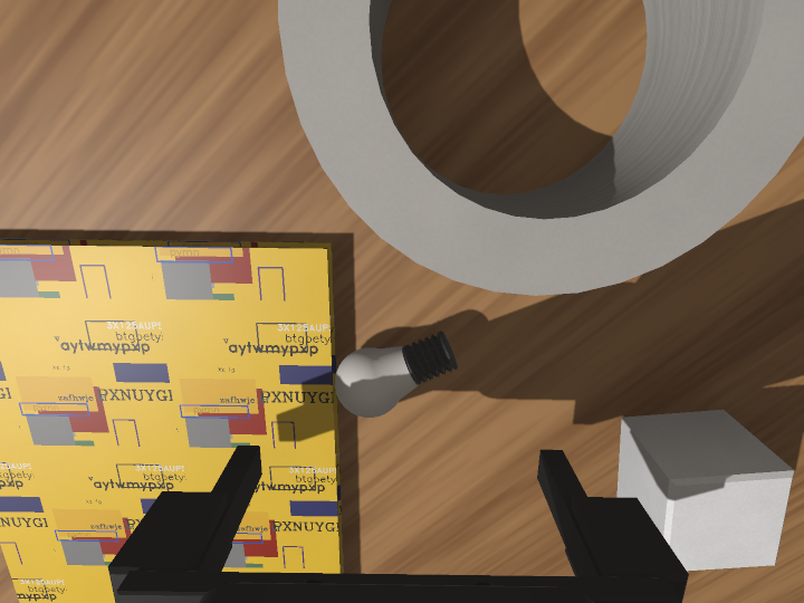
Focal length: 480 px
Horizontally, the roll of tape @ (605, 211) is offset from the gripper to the right.
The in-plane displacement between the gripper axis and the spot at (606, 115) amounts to 6.2 cm right and 10.7 cm up.
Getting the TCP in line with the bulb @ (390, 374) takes 0.3 cm left and 3.0 cm up.
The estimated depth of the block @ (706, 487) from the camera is 14.2 cm.
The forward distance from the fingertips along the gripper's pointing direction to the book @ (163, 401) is 1.2 cm.
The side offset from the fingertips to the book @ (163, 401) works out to 8.1 cm left.
